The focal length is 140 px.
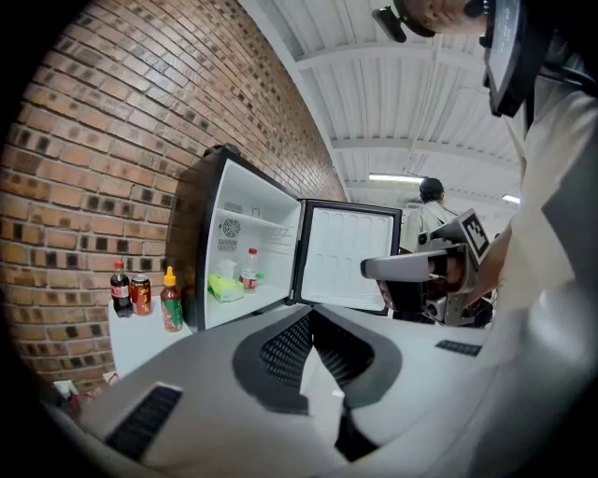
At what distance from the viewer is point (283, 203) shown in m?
0.597

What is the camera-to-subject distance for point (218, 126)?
0.501 metres

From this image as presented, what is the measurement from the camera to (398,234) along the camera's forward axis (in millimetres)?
522

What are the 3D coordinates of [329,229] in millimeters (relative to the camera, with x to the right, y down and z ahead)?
(86, -22, 587)

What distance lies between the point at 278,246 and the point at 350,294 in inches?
14.88

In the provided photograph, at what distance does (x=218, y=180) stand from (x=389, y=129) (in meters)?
2.513

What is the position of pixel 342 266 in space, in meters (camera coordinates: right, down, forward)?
(0.138, 0.132, 0.561)

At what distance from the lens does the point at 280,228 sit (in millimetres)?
629

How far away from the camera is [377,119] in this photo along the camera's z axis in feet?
5.125

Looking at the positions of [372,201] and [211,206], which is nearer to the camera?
[211,206]

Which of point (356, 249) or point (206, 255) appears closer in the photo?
point (206, 255)

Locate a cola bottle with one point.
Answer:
(121, 290)

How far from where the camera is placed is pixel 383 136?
1.901 m

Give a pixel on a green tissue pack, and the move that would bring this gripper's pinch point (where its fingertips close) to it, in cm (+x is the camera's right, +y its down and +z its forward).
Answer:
[222, 288], offset (-28.4, 12.2, 28.7)

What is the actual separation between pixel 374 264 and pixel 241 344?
133 mm

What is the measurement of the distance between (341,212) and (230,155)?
17.66 inches

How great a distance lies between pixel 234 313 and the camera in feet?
1.160

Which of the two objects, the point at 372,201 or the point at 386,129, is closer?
the point at 386,129

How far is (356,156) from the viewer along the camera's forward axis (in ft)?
8.227
